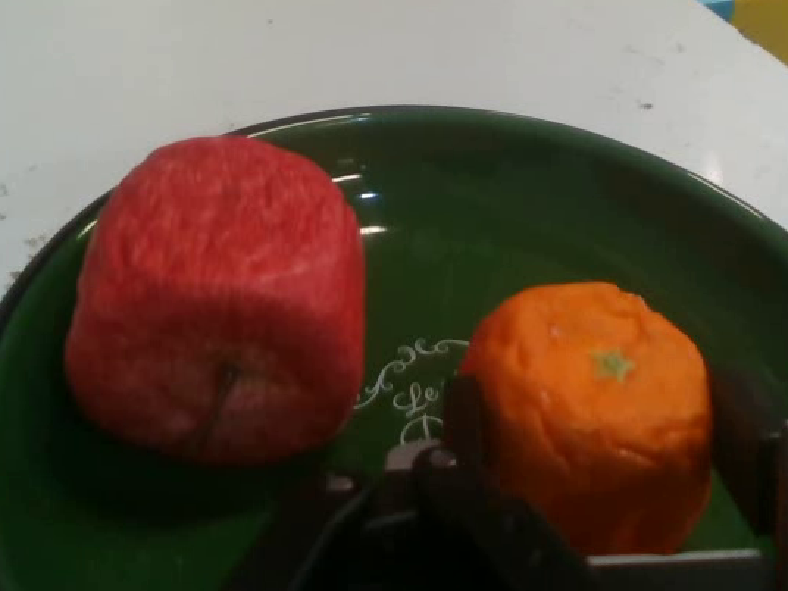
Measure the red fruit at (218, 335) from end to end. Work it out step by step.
Real size ≈ 7.5 cm
Endpoints: (194, 457), (258, 142)
Size in pixels = √((258 − 194)² + (457 − 142)²) = 321 px
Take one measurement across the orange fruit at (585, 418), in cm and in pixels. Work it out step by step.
Real size ≈ 4.1 cm
Endpoints: (488, 421), (710, 415)
Size in pixels = √((710 − 488)² + (421 − 415)²) = 222 px
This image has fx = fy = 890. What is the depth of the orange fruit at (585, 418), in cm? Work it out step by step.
Depth = focal length × real size / size in pixels = 890 × 4.1 / 222 = 16.4 cm
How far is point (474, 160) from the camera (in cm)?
29.0
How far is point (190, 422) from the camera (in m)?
0.20
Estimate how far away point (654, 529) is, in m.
0.17
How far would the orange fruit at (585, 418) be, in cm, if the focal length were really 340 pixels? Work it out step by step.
Depth = focal length × real size / size in pixels = 340 × 4.1 / 222 = 6.3 cm
